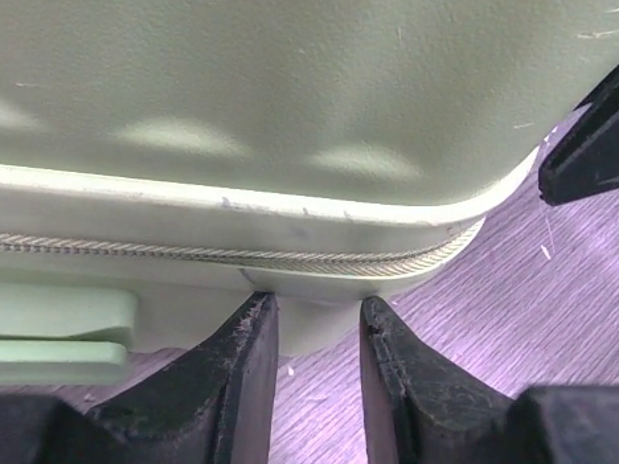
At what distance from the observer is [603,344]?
0.29 m

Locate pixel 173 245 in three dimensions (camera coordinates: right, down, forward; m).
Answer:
(-0.027, 0.003, 0.116)

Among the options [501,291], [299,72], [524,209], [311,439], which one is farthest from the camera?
[524,209]

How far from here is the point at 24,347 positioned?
13.1cm

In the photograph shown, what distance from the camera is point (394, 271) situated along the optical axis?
127 millimetres

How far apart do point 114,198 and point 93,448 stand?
0.07 metres

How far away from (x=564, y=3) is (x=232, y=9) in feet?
0.14

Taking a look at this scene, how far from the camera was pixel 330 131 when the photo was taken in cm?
9.3

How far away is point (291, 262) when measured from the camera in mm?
123

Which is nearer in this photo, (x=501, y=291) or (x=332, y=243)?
(x=332, y=243)

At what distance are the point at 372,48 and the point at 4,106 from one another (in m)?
0.06

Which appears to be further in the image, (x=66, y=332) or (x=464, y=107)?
(x=66, y=332)

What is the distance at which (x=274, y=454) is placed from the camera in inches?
8.95

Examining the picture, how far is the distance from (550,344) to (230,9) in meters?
0.26

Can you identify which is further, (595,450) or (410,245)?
(410,245)

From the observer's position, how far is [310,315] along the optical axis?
16.2cm

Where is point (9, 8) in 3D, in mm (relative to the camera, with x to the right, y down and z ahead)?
(-38, -28, 73)

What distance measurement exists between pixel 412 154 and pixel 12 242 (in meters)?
0.08

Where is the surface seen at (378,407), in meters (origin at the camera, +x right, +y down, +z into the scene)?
(0.012, 0.029, 0.094)

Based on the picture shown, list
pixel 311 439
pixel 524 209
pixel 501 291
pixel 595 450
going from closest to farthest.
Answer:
pixel 595 450, pixel 311 439, pixel 501 291, pixel 524 209

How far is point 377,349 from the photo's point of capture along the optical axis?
0.340 ft

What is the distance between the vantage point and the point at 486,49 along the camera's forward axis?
80 mm

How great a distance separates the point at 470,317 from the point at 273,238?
0.19 metres
